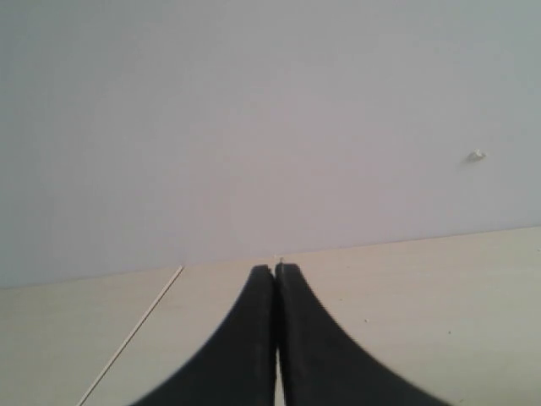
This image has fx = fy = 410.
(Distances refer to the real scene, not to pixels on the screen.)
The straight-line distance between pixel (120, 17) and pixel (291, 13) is 248 mm.
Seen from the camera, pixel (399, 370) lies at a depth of 426 mm.
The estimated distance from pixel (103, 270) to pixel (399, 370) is 585 mm.
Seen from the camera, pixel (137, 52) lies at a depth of 624 mm.
